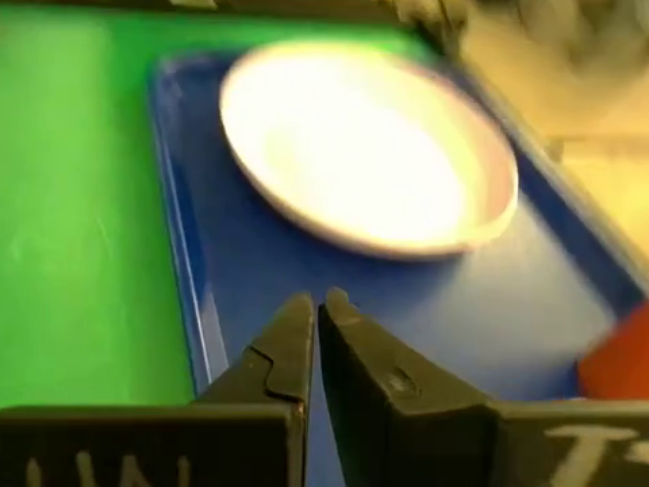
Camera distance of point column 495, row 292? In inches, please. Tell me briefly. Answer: 13.1 inches, roughly.
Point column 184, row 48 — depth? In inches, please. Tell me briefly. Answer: 15.8 inches or so.
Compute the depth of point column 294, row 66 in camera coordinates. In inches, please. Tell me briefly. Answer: Close to 15.9 inches.
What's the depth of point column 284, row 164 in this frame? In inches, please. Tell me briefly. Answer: Somewhere near 13.4 inches.
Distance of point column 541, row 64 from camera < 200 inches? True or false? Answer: true
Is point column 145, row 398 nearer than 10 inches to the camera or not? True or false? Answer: true
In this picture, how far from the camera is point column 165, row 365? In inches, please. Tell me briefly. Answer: About 9.1 inches from the camera.
